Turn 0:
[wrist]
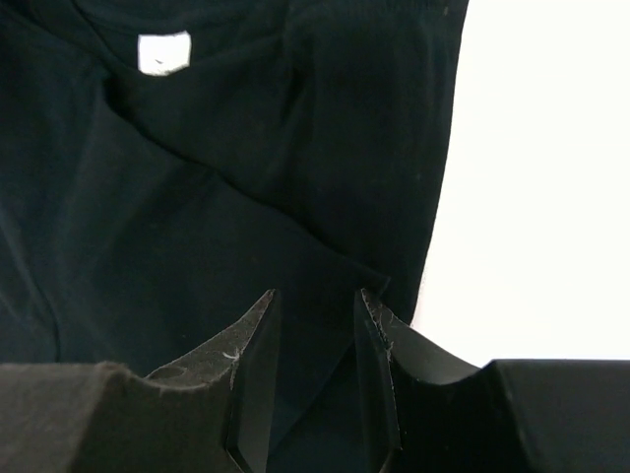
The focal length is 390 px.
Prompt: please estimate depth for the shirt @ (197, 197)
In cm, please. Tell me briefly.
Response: The shirt @ (197, 197) sits about 17.1 cm away.

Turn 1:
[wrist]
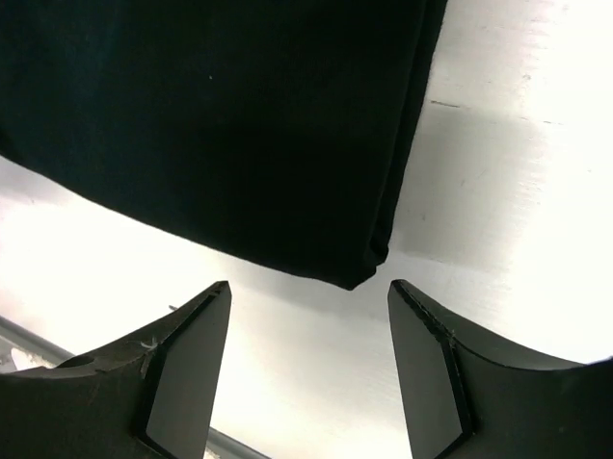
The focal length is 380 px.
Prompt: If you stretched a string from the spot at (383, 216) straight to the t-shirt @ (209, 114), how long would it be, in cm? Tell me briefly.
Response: Straight line: 9.0 cm.

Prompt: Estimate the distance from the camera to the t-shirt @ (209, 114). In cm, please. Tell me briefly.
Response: The camera is 17.1 cm from the t-shirt @ (209, 114).

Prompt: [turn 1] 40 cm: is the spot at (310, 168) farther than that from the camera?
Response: No.

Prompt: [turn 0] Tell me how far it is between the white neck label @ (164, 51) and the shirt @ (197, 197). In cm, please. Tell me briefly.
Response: It comes to 6.9 cm.

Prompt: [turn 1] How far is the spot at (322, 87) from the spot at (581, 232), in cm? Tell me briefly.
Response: Roughly 10.8 cm.

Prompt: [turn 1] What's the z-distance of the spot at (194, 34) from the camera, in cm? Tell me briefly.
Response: Estimated at 16.0 cm.

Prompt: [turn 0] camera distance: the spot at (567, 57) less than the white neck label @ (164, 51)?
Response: Yes.

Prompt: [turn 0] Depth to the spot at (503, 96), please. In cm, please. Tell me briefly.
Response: The spot at (503, 96) sits about 15.5 cm away.

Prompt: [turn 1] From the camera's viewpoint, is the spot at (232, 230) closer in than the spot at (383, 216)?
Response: No.

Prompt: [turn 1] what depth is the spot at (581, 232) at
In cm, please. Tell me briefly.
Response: Around 13.3 cm.

